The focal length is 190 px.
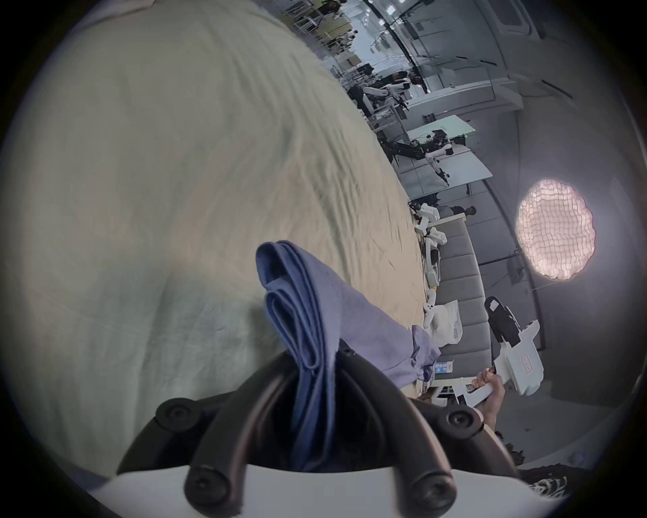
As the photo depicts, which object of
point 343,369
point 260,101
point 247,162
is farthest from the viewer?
point 260,101

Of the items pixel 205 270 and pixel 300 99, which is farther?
pixel 300 99

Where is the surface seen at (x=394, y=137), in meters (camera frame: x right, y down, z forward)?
(1.568, -2.728, 3.536)

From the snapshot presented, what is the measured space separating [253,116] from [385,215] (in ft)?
1.527

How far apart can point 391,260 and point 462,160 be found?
3.459 metres

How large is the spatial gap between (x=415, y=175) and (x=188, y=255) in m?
3.776

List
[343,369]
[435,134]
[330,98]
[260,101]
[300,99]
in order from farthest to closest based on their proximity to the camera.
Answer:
[435,134], [330,98], [300,99], [260,101], [343,369]

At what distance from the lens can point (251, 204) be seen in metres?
0.170

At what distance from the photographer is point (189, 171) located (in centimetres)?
12.0

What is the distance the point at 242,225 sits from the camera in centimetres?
15.8

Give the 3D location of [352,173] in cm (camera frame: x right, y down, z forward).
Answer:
(6.8, -20.1, 41.5)

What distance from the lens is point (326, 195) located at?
0.287 meters

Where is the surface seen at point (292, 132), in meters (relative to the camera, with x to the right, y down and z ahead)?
(-0.049, -0.195, 0.250)

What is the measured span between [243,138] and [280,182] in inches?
2.74

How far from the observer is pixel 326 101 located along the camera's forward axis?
428 mm

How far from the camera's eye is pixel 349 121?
556mm

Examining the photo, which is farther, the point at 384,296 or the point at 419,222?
the point at 419,222

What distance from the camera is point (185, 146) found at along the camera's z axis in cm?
11.7

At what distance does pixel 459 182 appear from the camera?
2.298m

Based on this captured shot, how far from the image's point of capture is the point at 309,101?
1.094ft

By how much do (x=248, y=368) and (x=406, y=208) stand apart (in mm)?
1113

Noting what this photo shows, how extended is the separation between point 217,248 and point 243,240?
2.6 centimetres

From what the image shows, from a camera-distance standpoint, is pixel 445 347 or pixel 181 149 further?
pixel 445 347
